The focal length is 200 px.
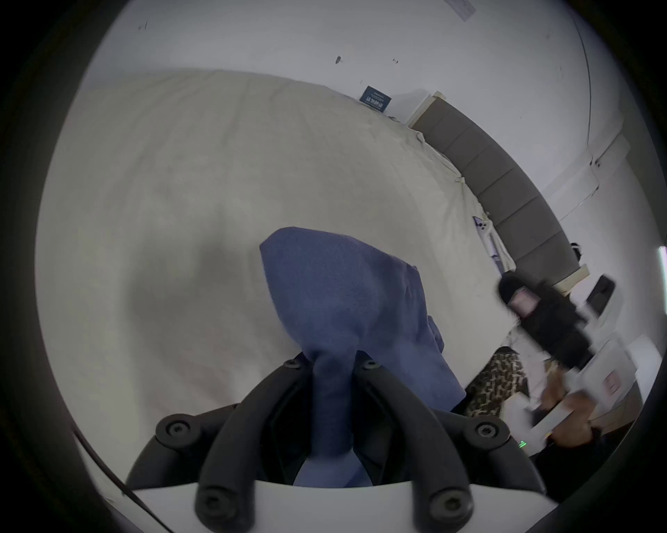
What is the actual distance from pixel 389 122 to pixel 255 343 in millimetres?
1030

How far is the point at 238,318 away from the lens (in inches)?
5.88

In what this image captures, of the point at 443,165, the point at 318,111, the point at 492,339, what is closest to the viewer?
the point at 492,339

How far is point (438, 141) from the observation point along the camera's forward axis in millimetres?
801

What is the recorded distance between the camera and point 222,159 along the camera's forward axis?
20.9 centimetres

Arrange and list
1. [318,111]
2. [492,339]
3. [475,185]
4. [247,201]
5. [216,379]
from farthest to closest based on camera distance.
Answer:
[475,185]
[318,111]
[492,339]
[247,201]
[216,379]

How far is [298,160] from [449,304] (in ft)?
1.139

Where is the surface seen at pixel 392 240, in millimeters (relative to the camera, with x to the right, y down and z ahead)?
(90, -41, 295)

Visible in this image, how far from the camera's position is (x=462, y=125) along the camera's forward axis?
67.3 cm

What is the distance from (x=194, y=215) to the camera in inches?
6.47

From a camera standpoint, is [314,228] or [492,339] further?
[492,339]

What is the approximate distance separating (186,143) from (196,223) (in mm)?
154

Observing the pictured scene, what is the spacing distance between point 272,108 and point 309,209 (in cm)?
31.7

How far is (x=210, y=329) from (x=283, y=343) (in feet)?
0.208

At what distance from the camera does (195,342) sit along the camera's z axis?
0.404 ft

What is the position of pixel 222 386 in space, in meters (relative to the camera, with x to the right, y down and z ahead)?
(-0.087, 0.093, 0.118)

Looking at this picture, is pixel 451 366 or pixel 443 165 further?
pixel 443 165

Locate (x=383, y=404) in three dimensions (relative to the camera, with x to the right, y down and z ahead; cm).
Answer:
(1.9, 5.3, 6.2)

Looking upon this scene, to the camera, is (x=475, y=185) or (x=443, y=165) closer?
(x=475, y=185)

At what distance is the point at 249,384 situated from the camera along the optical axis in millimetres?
129

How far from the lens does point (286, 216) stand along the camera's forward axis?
22.0 cm

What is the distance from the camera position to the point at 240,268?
0.552ft

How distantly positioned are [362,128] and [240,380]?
2.168 feet
